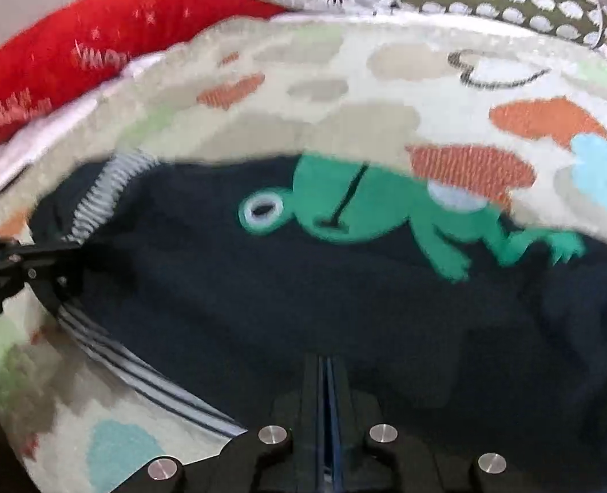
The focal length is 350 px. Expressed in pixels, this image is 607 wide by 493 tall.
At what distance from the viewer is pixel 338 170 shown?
20.5cm

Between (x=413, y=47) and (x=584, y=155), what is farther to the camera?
(x=413, y=47)

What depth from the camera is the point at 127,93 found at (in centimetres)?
48.5

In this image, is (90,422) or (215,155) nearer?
(90,422)

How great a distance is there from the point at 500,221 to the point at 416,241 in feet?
0.141

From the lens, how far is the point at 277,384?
0.452ft

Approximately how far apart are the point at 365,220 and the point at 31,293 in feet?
0.886

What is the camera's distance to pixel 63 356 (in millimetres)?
183

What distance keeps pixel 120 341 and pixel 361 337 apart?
126mm

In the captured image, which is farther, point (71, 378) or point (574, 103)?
point (574, 103)

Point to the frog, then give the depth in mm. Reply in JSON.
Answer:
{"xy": [379, 221], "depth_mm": 179}

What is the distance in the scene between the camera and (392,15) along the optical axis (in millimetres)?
537

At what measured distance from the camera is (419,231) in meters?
0.167

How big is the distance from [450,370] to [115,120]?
0.508 meters

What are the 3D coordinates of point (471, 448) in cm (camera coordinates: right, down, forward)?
(6.1, 7.3, 10.2)

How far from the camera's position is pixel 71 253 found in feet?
0.596

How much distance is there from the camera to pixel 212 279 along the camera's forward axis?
17.3cm

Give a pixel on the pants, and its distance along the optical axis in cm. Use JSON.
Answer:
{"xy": [379, 312], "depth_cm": 14.6}

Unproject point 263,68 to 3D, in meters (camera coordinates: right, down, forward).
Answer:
(-0.053, -0.231, 0.412)
